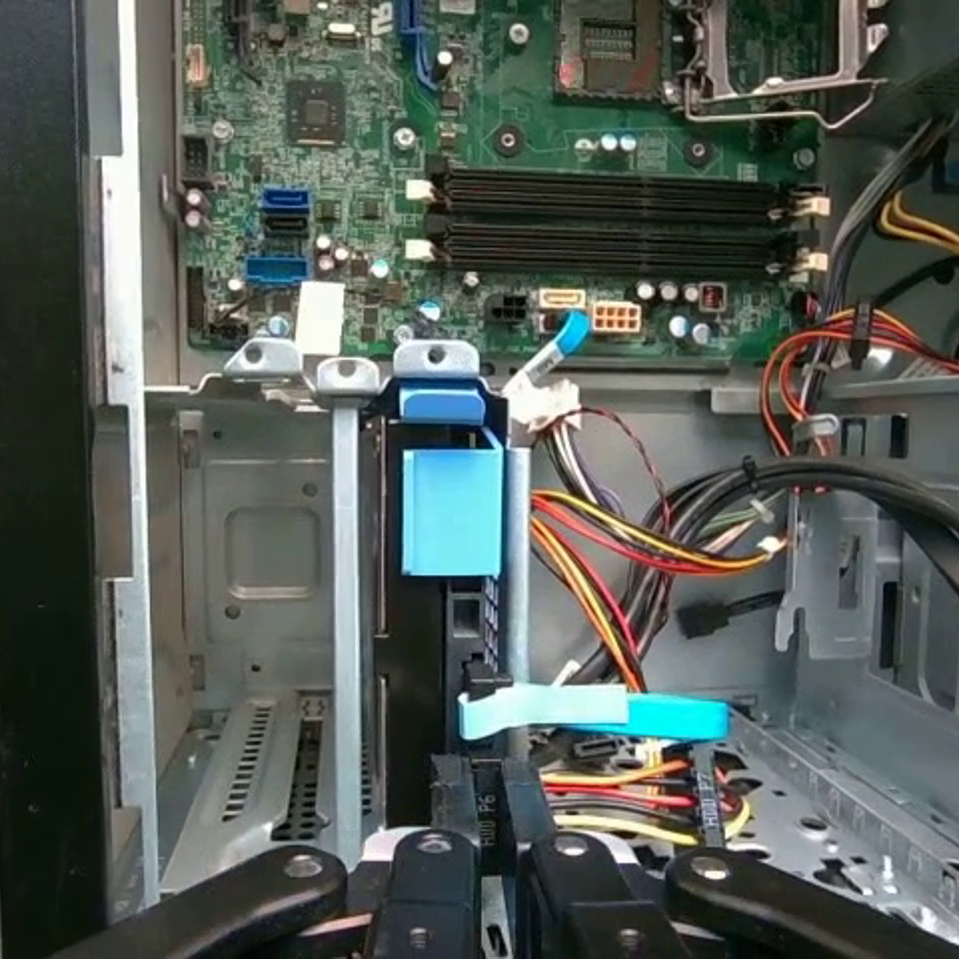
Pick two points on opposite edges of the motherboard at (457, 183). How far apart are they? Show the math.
Actual size ≈ 23.7 cm
Opposite edges: (180, 183), (812, 183)
Size in the image = 812 - 180 = 632 px
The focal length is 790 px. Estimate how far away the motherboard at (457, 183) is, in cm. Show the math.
Depth = focal length * actual size / size in the image = 790 * 23.7 / 632 = 29.6 cm
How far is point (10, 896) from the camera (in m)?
0.14
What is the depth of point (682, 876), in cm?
10.2
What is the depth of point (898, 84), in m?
0.28
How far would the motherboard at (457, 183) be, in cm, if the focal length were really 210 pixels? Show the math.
Depth = focal length * actual size / size in the image = 210 * 23.7 / 632 = 7.9 cm
